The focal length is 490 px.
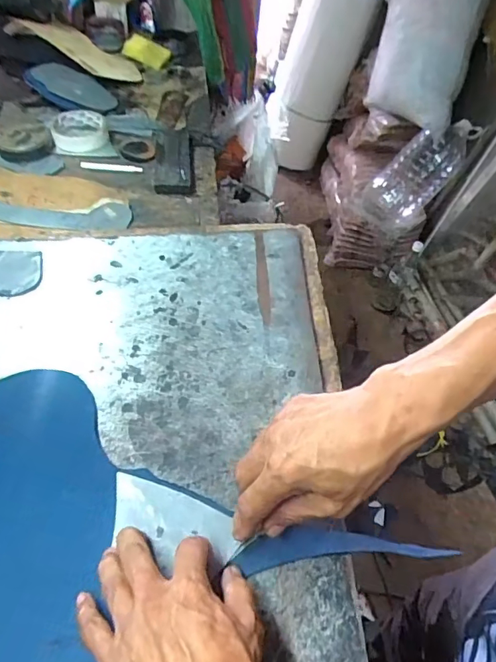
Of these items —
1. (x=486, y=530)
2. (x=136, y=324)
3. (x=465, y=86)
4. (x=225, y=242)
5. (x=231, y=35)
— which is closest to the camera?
(x=136, y=324)

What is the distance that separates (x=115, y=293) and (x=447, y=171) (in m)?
1.550

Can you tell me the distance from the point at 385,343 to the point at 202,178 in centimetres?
117.8

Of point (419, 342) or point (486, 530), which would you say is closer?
point (486, 530)

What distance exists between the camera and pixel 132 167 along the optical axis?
0.724 meters

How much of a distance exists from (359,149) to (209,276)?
1620 millimetres

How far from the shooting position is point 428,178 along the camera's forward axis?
5.598 ft

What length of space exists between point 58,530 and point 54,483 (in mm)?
40

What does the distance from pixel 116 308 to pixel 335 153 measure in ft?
5.704

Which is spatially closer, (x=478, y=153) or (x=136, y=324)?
(x=136, y=324)

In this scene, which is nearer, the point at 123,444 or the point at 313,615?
the point at 313,615

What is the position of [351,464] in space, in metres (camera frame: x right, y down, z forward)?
(0.066, 0.085, 0.309)

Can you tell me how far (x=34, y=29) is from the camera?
889mm

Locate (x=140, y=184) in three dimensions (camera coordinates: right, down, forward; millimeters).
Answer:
(-155, -212, 702)

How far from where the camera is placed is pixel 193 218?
2.182ft

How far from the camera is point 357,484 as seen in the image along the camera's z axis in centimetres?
31.2

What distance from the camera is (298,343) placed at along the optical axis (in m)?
0.498

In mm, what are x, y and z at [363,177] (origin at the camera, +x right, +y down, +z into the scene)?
(446, -592, 1877)

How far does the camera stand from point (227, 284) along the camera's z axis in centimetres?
54.8

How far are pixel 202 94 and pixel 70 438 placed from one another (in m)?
0.735

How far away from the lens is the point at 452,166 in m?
1.720

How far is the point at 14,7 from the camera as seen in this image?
898 mm

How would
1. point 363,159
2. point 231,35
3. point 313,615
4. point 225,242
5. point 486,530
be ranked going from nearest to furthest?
point 313,615 < point 225,242 < point 231,35 < point 486,530 < point 363,159
